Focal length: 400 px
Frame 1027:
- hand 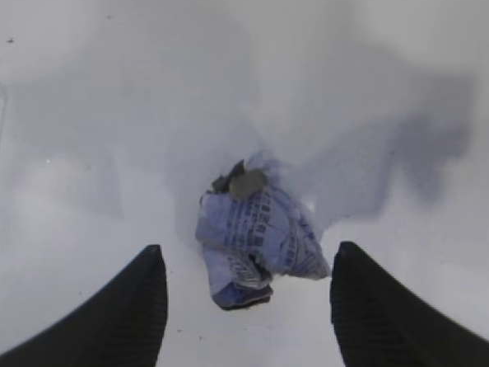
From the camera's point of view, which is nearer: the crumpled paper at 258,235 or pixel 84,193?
The crumpled paper at 258,235
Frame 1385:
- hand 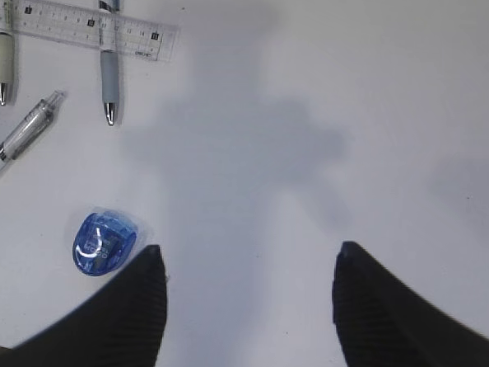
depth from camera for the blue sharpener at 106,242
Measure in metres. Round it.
Roughly 0.29 m
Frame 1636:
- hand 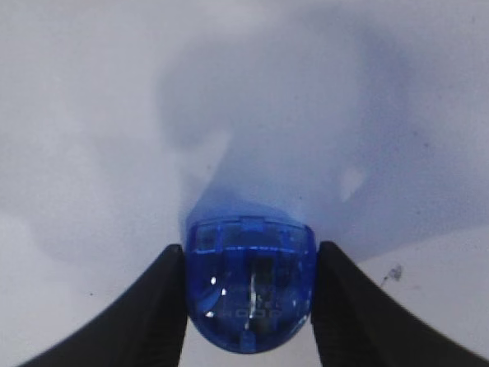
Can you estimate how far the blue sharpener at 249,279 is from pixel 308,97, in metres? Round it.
Roughly 0.05 m
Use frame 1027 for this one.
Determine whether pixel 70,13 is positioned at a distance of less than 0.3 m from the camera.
Yes
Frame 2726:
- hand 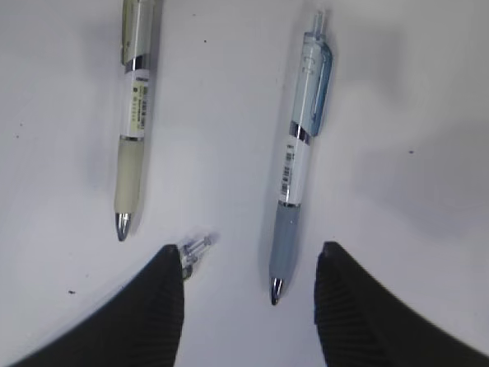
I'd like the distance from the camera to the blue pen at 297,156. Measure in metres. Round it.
Roughly 0.20 m
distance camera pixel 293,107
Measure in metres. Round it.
Roughly 0.20 m
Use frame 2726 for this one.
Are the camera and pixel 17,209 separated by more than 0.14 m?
Yes
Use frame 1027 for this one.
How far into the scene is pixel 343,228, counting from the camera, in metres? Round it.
Roughly 0.15 m
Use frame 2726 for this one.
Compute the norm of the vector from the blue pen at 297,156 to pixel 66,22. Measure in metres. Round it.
Roughly 0.13 m
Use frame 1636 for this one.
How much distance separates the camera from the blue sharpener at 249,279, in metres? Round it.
Roughly 0.11 m
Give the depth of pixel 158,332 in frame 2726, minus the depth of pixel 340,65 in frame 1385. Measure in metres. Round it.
-0.21 m
